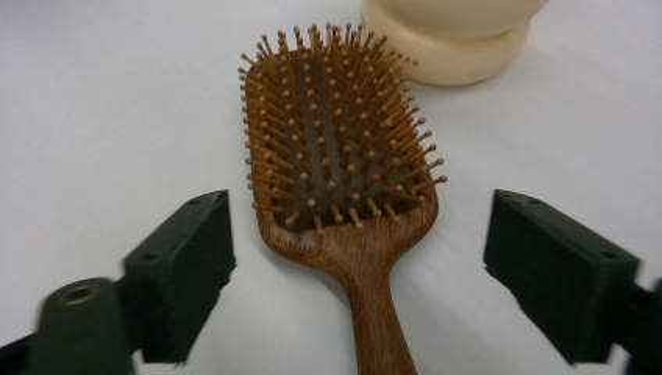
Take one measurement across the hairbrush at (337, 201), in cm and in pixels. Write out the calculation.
Real span ≈ 8.1 cm
Edges: (254, 208), (436, 194)
Span in pixels = sqrt((436 - 254)^2 + (208 - 194)^2) = 183 px
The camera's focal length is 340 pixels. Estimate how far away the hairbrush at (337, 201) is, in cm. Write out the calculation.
Distance = focal length * real span / span in pixels = 340 * 8.1 / 183 = 15.0 cm
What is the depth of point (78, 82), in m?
0.210
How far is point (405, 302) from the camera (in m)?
0.144
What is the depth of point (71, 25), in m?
0.237
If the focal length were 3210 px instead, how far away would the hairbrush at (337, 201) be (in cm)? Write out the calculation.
Distance = focal length * real span / span in pixels = 3210 * 8.1 / 183 = 142.1 cm
